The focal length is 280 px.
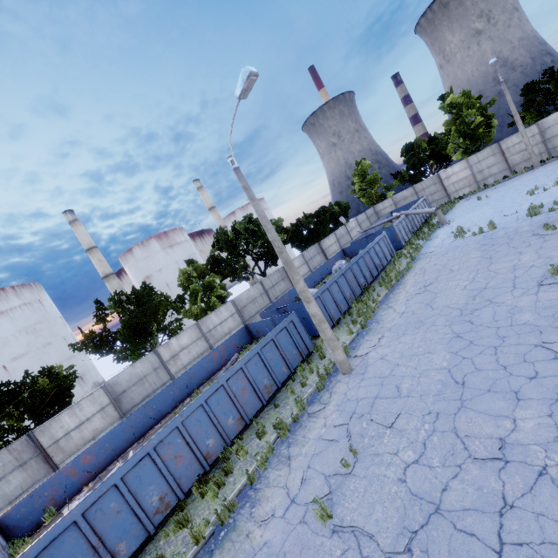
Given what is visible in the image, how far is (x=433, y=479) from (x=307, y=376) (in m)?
6.75

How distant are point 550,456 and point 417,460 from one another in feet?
7.45

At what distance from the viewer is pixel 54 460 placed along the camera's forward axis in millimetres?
11820

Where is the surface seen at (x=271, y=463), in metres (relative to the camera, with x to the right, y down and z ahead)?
(-0.22, 5.46, 8.27)

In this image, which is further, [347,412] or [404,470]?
[347,412]

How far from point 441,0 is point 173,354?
114698 mm

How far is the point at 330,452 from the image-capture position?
7469 millimetres

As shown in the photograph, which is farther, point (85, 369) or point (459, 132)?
point (85, 369)

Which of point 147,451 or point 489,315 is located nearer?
point 147,451

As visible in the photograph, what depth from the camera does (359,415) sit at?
8.16 meters

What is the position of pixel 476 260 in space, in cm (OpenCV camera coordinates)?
(996, -95, 1408)

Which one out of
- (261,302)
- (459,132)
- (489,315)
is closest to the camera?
(489,315)

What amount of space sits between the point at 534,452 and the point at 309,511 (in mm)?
4630

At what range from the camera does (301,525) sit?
6062 millimetres

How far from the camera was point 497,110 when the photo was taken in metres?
77.2

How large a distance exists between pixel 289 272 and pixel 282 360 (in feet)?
14.6

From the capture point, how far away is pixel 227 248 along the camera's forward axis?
992 inches

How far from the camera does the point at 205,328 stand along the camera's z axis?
17906 mm

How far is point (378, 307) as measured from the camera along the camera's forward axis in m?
14.7

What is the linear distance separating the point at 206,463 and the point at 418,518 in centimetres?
663

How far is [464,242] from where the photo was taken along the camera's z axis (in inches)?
685

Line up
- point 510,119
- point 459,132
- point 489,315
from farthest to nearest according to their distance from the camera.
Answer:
point 510,119 → point 459,132 → point 489,315

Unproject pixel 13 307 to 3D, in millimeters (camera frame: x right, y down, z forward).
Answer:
(-32799, 3501, 34469)
